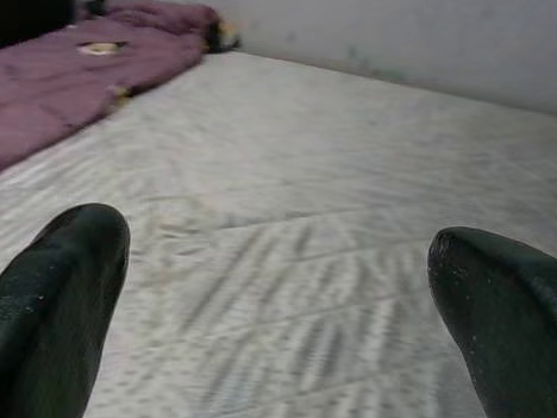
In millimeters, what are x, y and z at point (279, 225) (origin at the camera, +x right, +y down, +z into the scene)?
(0, 25, 729)

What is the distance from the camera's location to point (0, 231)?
25.70 inches

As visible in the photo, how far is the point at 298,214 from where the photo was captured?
2.489ft

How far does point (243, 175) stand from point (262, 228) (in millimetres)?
152

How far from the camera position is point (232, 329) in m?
0.550

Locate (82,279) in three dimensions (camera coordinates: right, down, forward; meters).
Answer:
(-0.031, 0.011, 0.075)

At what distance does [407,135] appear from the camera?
105.4 cm

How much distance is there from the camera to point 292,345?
54.1 cm

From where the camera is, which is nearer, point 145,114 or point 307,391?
point 307,391

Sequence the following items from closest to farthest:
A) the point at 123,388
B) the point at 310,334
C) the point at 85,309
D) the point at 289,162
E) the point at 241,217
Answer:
the point at 85,309, the point at 123,388, the point at 310,334, the point at 241,217, the point at 289,162

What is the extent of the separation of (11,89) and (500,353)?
44.76 inches

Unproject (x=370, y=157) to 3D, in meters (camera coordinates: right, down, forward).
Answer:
(0.177, -0.099, 0.949)

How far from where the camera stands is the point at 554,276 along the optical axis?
0.240 ft

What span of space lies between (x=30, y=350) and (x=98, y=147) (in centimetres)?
88.7

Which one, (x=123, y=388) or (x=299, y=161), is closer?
(x=123, y=388)

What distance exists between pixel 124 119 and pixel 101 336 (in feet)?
3.176

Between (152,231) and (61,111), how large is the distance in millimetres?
422

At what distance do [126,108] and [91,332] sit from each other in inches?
40.58

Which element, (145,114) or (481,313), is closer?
(481,313)

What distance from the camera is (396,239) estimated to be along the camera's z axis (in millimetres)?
732

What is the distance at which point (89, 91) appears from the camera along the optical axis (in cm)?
102.8

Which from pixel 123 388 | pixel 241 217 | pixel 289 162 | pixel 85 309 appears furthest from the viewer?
pixel 289 162

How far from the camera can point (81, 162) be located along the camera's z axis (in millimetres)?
831
